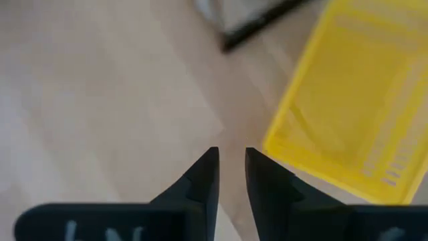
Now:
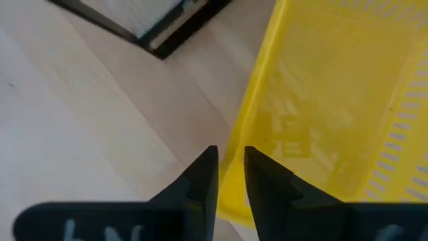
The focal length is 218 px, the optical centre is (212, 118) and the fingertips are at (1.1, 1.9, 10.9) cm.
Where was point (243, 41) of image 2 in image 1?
[287, 51]
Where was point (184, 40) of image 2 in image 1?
[242, 42]
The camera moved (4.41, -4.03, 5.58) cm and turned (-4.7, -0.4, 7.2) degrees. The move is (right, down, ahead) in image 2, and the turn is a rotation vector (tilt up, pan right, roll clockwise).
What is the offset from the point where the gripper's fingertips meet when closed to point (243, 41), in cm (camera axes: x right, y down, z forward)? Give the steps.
Same point in image 1: (287, 51)
Lens distortion: small
With the camera's turn undone = (287, 51) rotated by (4.7, 0.4, -7.2) degrees = (281, 21)
Parallax in x = 281 − 243 = 38 px
Pixels from centre = 281 − 212 = 69 px
Depth = (focal length × move right − pixels from centre × move ahead) ÷ parallax = (218 × 4.41 − 69 × 5.58) ÷ 38 = (961.38 − 385.02) ÷ 38 = 576.36 ÷ 38 = 15.2 cm
Right of the camera = (x − centre x) × depth ÷ focal length = (243 − 212) × 15.2 ÷ 218 = 2.2 cm
Down from the camera = (y − centre y) × depth ÷ focal length = (41 − 118) × 15.2 ÷ 218 = -5.4 cm
Offset = (right, down, depth) − fingertips = (2.2, -5.4, 15.2) − (1.1, 1.9, 10.9) = (1.1, -7.3, 4.3) cm
Between the fingers? no
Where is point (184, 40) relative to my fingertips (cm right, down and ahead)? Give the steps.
Same point in image 1: (242, 42)
Lens distortion: small
With the camera's turn undone = (242, 42) rotated by (4.7, 0.4, -7.2) degrees = (233, 18)
Parallax in x = 233 − 184 = 49 px
Pixels from centre = 233 − 212 = 21 px
Depth = (focal length × move right − pixels from centre × move ahead) ÷ parallax = (218 × 4.41 − 21 × 5.58) ÷ 49 = (961.38 − 117.18) ÷ 49 = 844.2 ÷ 49 = 17.2 cm
Right of the camera = (x − centre x) × depth ÷ focal length = (184 − 212) × 17.2 ÷ 218 = -2.2 cm
Down from the camera = (y − centre y) × depth ÷ focal length = (40 − 118) × 17.2 ÷ 218 = -6.2 cm
Offset = (right, down, depth) − fingertips = (-2.2, -6.2, 17.2) − (1.1, 1.9, 10.9) = (-3.3, -8.1, 6.3) cm
Between the fingers? no
